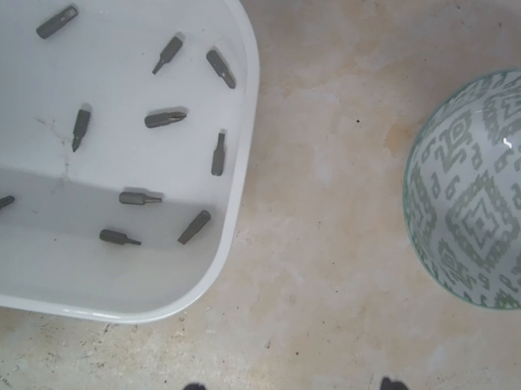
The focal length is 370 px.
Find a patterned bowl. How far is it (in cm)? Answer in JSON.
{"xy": [515, 161], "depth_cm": 23.5}
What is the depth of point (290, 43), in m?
0.233
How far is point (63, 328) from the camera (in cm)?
24.2
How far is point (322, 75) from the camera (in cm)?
23.6
